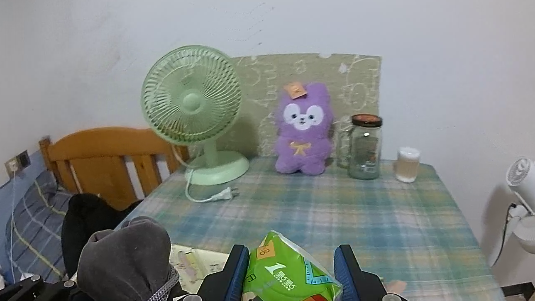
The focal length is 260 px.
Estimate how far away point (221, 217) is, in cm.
48.1
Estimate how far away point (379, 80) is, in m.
0.57
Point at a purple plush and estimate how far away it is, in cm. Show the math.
Location: (304, 146)
Endpoints: (278, 127), (329, 128)
Span in pixels = √((329 - 278)² + (128 - 127)²) = 51 px
Real span ≈ 11.9 cm
Depth = focal length · real span / span in pixels = 260 · 11.9 / 51 = 60.7 cm
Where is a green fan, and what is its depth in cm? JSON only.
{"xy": [190, 92], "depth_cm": 44.4}
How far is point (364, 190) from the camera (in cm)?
54.2
